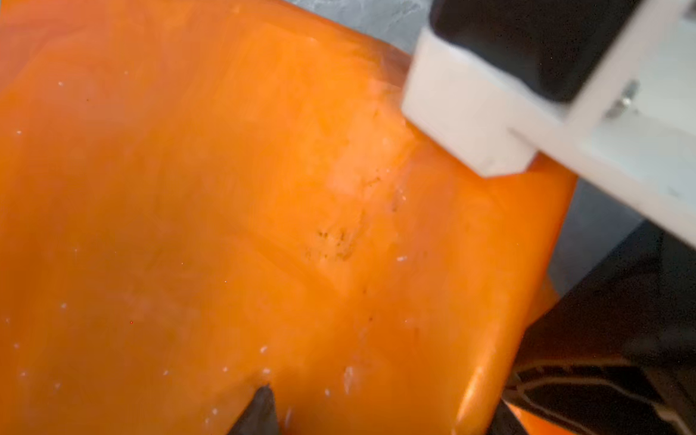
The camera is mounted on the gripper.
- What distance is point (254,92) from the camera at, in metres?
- approximately 0.112 m
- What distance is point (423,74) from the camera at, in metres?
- approximately 0.081 m
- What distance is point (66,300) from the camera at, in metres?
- approximately 0.120 m
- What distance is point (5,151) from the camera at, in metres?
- approximately 0.134 m
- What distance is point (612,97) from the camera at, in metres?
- approximately 0.058 m
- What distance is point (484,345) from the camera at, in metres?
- approximately 0.083 m
